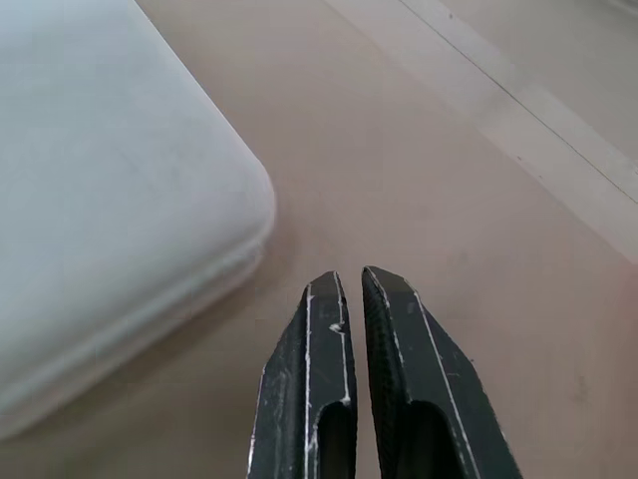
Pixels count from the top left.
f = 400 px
Prompt: What's the distance from my viewpoint to the white box located at (100,199)? Use inches. No need to be exact.
Response: 4 inches

Prompt: Please report the distance between the lens and the spot at (134,268). Use inches. No need to be exact.
Response: 3 inches

Prompt: Tell me: the spot at (421,15) or the spot at (94,96), which is nearer the camera?
Response: The spot at (94,96)

Prompt: is the spot at (131,179) more distant from the lens than the spot at (342,89)
Return a boolean.
Response: False

Prompt: how far the spot at (344,347) from the spot at (131,179)
Use inches. No need to be exact.
Response: 3 inches

Prompt: Let me know the depth of the spot at (124,159). Use inches. No need to be exact.
Response: 4 inches

Prompt: Tell me the distance from the viewpoint to the spot at (344,347). Use inches. No need to be exact.
Response: 3 inches

Prompt: Kindly provide the distance between the spot at (421,15) and the white box located at (100,199). Use inches. No need to be exact.
Response: 7 inches

